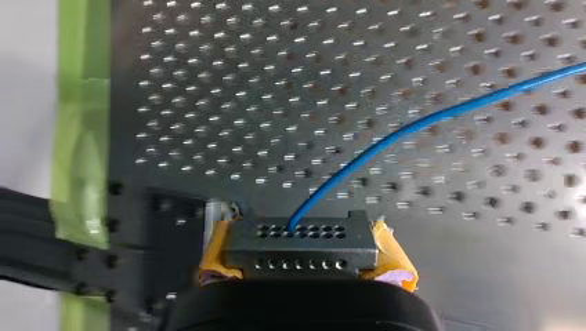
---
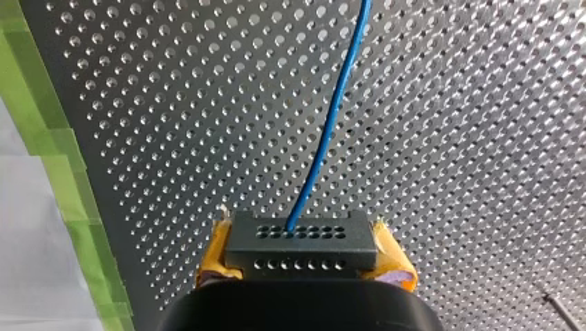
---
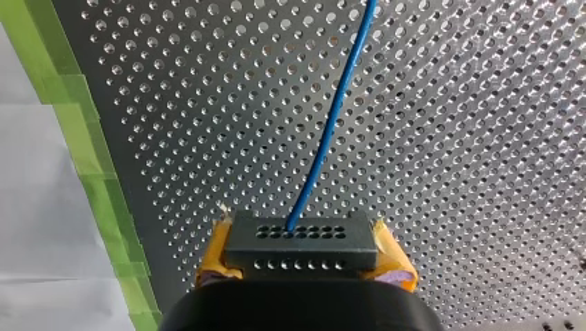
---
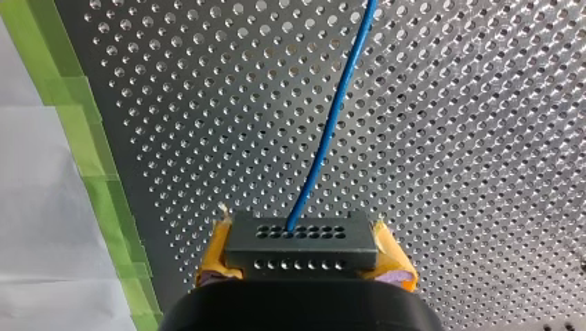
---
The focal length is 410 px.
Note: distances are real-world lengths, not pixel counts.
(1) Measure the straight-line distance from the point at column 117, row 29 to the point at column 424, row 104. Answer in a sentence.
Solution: As the crow flies, the point at column 117, row 29 to the point at column 424, row 104 is 29.2 centimetres.
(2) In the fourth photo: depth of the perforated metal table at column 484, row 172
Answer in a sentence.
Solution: Along the camera's viewing axis, the perforated metal table at column 484, row 172 is 45.0 centimetres out.
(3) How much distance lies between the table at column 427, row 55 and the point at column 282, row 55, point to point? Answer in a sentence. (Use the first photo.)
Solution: Measured in 3D, the distance from the table at column 427, row 55 to the point at column 282, row 55 is 9.6 centimetres.
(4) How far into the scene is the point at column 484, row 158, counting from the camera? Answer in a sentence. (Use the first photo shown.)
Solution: The camera sees the point at column 484, row 158 at a depth of 25.7 centimetres.
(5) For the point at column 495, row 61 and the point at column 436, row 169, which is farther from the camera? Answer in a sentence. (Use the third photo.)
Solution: Of the point at column 495, row 61 and the point at column 436, row 169, the more remote from the camera is the point at column 436, row 169.
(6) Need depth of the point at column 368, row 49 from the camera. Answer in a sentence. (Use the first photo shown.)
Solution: Along the camera's viewing axis, the point at column 368, row 49 is 27.1 centimetres out.
